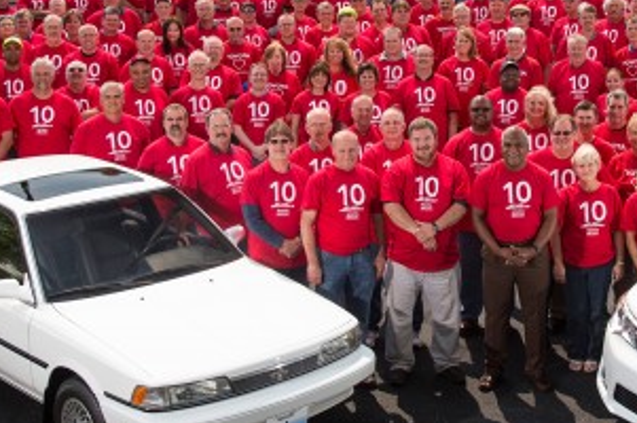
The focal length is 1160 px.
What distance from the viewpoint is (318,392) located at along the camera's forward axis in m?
6.67

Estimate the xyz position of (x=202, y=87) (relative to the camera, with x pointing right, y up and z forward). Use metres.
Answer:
(-1.00, 1.08, 10.21)

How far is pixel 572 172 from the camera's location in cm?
795

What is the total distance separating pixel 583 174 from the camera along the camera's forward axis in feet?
25.2

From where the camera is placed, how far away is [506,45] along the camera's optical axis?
10.9 m

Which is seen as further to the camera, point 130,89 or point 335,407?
point 130,89

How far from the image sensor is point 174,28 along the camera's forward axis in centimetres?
1184

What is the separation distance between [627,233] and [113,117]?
166 inches

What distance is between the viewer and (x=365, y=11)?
510 inches

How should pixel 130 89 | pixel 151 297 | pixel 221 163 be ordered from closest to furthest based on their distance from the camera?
pixel 151 297 → pixel 221 163 → pixel 130 89

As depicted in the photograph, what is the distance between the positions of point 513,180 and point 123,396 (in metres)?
2.80

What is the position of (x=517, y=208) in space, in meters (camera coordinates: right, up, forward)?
(1.30, 0.02, 7.53)

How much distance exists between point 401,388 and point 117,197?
7.42 ft

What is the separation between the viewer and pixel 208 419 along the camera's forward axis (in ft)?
20.6

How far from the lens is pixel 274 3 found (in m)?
14.1

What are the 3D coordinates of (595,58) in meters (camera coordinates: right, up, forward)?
(2.75, 1.51, 11.26)

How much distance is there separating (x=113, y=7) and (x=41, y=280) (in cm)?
627

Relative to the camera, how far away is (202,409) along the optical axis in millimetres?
6333

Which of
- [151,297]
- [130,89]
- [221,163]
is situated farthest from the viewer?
[130,89]

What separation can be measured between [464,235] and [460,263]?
228 millimetres

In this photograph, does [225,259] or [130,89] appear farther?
[130,89]

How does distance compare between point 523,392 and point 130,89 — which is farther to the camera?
point 130,89

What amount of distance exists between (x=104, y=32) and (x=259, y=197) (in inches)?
190
